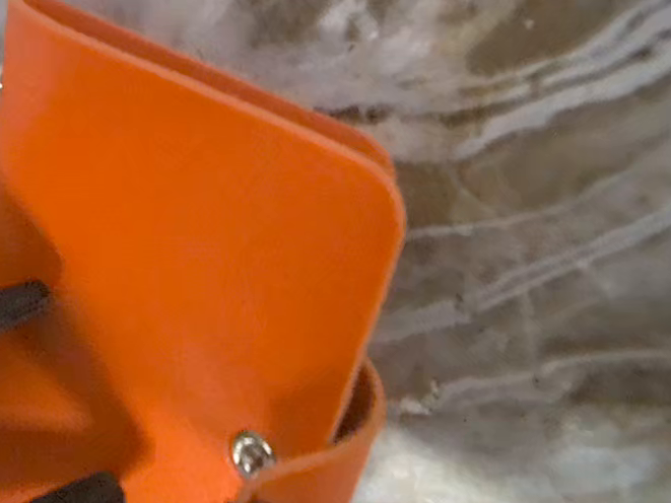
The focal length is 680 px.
As far as I can tell, the holder at x=172, y=244 is 4.0 in from the camera.
The camera sees the spot at pixel x=24, y=71 at a depth of 4.1 in.
In camera coordinates, the spot at pixel x=481, y=456 has a depth of 4.7 in.
The distance between the lens and the spot at pixel x=70, y=130 is 4.1 in.
The spot at pixel x=164, y=171 sits 3.9 in from the camera.
